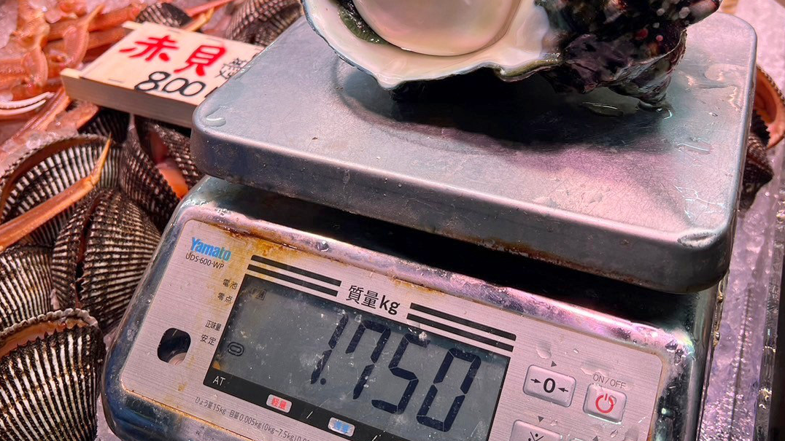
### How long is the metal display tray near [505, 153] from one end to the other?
Approximately 21.5 cm.

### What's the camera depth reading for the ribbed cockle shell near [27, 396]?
It's roughly 37.9 cm from the lens.

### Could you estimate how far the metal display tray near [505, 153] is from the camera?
Roughly 33.3 cm.

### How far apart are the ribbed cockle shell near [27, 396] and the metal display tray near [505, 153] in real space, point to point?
Roughly 24.0 cm in a straight line.

